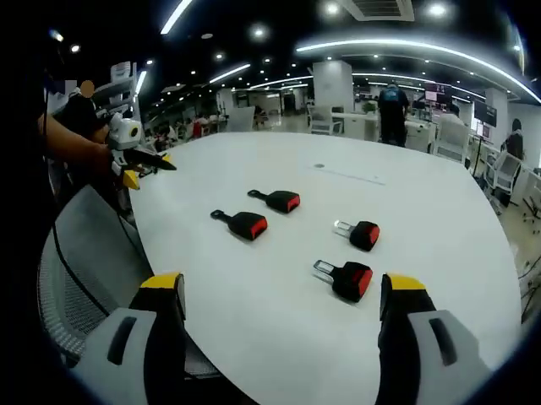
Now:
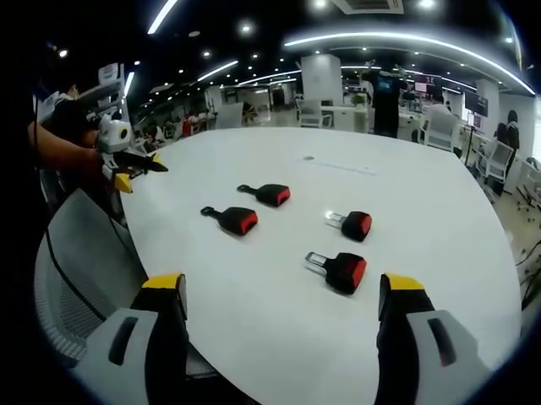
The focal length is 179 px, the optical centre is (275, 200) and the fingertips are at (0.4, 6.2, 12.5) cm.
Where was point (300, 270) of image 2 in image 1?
[307, 277]
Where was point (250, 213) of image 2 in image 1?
[260, 219]
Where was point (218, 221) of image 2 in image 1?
[228, 225]
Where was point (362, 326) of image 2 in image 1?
[365, 333]
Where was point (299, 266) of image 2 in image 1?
[306, 273]
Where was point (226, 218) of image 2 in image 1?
[236, 223]
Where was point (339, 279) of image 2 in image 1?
[345, 287]
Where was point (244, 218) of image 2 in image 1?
[254, 223]
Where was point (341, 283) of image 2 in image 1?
[347, 292]
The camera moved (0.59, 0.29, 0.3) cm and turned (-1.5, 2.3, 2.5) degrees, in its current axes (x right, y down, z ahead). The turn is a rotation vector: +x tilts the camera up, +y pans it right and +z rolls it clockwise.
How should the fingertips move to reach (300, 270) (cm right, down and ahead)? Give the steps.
In image 1: (307, 277)
Lens distortion: small
Corrected for the turn = (307, 277) rotated by (1.5, -2.3, -2.5) degrees = (302, 270)
Disparity in x = 302 - 300 = 2 px, too small to triangulate
Estimated depth ≈ 24.7 cm
Right of the camera ≈ 3.7 cm
Down from the camera ≈ 10.2 cm
From the fingertips = (right, down, depth) - fingertips = (3.7, 10.2, 24.7) - (0.4, 6.2, 12.5) = (3.3, 4.0, 12.2) cm
Between the fingers? no
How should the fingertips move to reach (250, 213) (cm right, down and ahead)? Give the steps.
In image 1: (260, 219)
Lens distortion: small
Corrected for the turn = (260, 219) rotated by (1.5, -2.3, -2.5) degrees = (254, 215)
Disparity in x = 254 - 250 = 4 px, too small to triangulate
Estimated depth ≈ 34.1 cm
Right of the camera = (x - centre x) × depth / focal length = (250 - 275) × 34.1 / 179 = -4.8 cm
Down from the camera = (y - centre y) × depth / focal length = (213 - 200) × 34.1 / 179 = 2.5 cm
From the fingertips = (right, down, depth) - fingertips = (-4.8, 2.5, 34.1) - (0.4, 6.2, 12.5) = (-5.2, -3.7, 21.6) cm
Between the fingers? no
